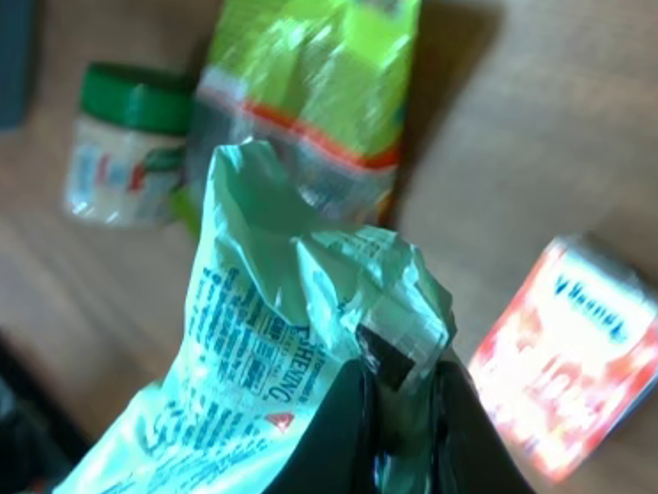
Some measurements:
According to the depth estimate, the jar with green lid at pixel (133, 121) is 30.1 centimeters from the camera.
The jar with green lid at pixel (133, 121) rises 6.5 centimeters from the table.
